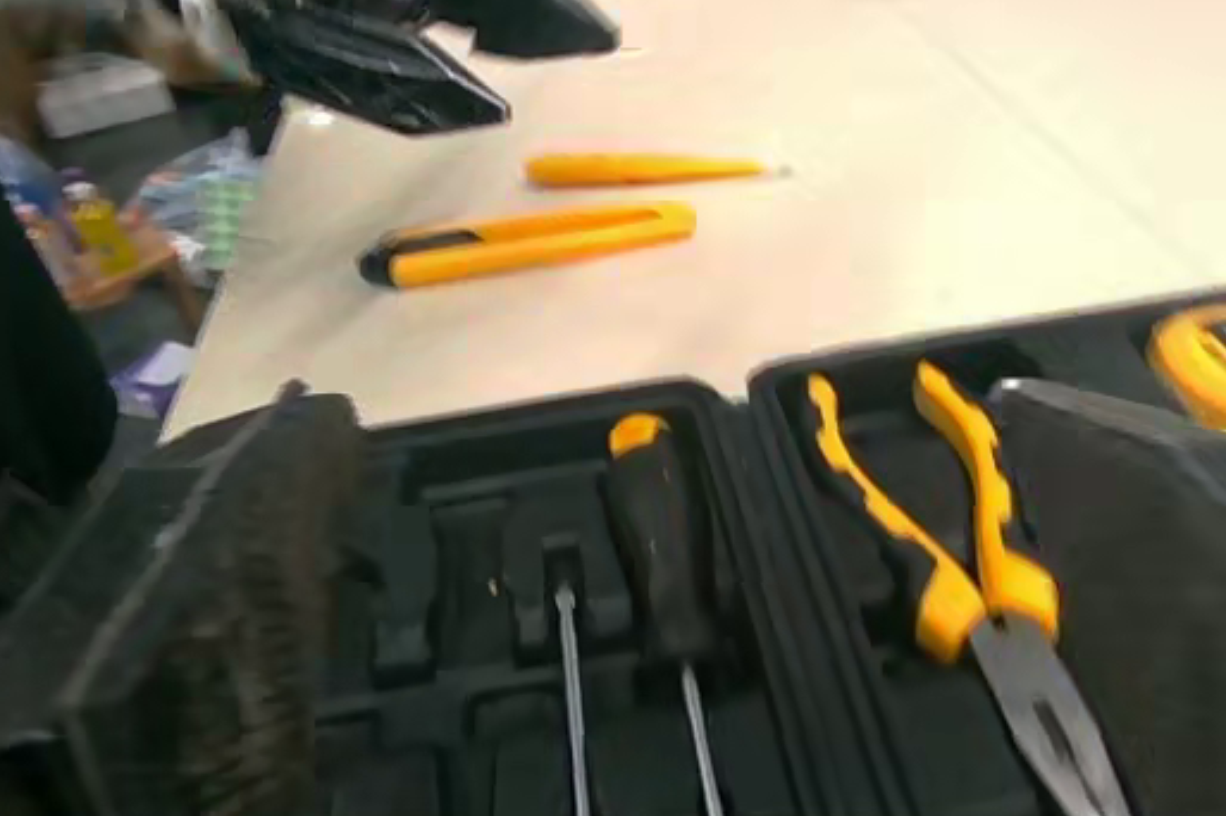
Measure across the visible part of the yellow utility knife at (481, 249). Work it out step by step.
Real span ≈ 14.1 cm
Endpoints: (360, 269), (695, 215)
Span in pixels = √((695 - 360)² + (269 - 215)²) = 339 px
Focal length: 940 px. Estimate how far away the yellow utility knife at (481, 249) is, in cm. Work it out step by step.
Distance = focal length · real span / span in pixels = 940 · 14.1 / 339 = 39.1 cm
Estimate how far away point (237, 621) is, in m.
0.066
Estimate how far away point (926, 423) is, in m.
0.276
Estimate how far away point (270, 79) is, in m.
0.300
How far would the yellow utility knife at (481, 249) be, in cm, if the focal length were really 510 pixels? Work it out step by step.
Distance = focal length · real span / span in pixels = 510 · 14.1 / 339 = 21.2 cm
